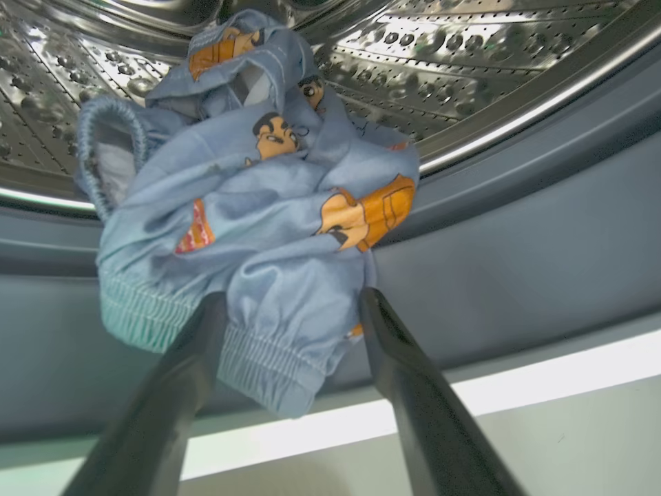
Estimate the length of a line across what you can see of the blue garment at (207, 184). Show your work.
Actual size ≈ 12.4 cm
Opposite edges: (79, 124), (373, 263)
Size in the image = √((373 − 79)² + (263 − 124)²) = 325 px
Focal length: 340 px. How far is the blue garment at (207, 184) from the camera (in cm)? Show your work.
Depth = focal length × actual size ÷ size in the image = 340 × 12.4 ÷ 325 = 13.0 cm
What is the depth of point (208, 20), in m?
0.353
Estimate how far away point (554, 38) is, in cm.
22.8
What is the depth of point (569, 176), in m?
0.121
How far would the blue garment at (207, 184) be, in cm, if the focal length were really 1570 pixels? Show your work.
Depth = focal length × actual size ÷ size in the image = 1570 × 12.4 ÷ 325 = 59.9 cm
